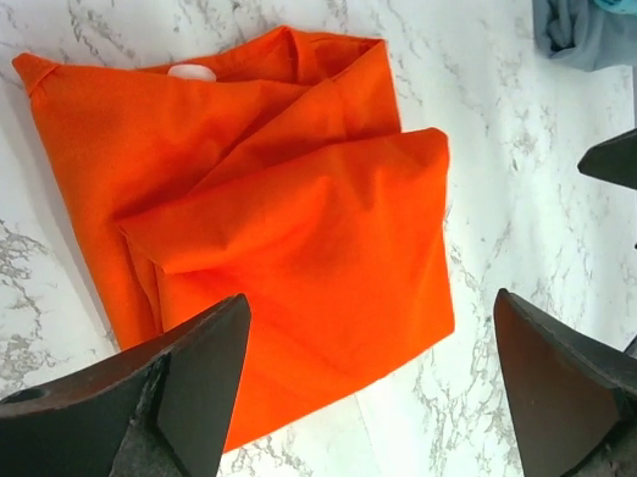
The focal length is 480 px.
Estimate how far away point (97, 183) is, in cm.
20.9
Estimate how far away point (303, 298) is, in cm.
27.4
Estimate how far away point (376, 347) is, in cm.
29.5
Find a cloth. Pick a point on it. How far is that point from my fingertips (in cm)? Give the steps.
Where the fingertips would meet: pixel (369, 305), depth ~ 14.9 cm
Cloth: pixel (271, 183), depth ~ 24.6 cm
Ahead = object depth - fingertip depth = 24.6 - 14.9 = 9.7 cm
Right of the fingertips ~ -5.1 cm
Down from the fingertips ~ -5.0 cm
Distance = sqrt(ahead**2 + right**2 + down**2) = sqrt(9.7**2 + (-5.1)**2 + (-5.0)**2) = 12.0 cm
